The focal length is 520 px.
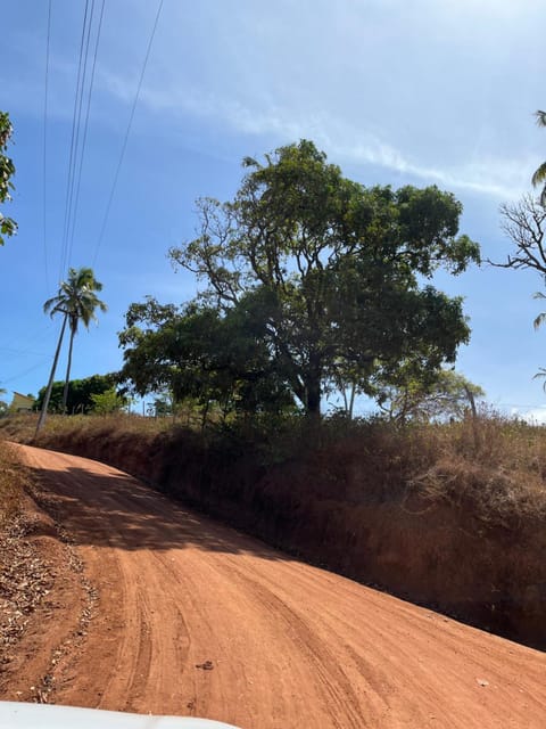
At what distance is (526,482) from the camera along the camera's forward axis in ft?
32.5

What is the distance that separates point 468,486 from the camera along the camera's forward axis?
10.2 meters

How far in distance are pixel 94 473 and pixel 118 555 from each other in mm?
11948

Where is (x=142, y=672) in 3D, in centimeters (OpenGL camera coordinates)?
(-112, -265, -451)

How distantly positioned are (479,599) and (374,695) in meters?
5.26

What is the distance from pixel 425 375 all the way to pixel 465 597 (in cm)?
895

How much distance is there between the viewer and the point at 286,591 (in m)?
7.61

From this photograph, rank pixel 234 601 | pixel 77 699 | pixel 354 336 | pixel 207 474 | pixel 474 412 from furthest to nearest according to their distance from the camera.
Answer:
pixel 207 474 > pixel 354 336 > pixel 474 412 > pixel 234 601 > pixel 77 699

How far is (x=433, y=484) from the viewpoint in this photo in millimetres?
10523

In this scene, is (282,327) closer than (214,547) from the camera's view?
No

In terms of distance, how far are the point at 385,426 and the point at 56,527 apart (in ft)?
26.6

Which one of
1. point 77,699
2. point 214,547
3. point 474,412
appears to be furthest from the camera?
point 474,412

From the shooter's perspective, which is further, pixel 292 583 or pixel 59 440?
pixel 59 440

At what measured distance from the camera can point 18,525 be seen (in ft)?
30.1

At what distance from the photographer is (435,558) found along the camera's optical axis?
9711 millimetres

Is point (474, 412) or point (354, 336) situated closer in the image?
point (474, 412)

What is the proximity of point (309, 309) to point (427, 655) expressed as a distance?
11.5 m

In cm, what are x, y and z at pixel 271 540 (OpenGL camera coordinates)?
(-4, -437, -1302)

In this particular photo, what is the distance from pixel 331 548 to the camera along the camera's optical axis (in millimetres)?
11594

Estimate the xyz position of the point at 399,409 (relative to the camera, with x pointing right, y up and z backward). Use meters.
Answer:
(3.71, -1.32, -15.31)

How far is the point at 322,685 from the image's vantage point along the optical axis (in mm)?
4672

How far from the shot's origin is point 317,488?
13.2 metres

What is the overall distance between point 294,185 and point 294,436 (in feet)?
25.4
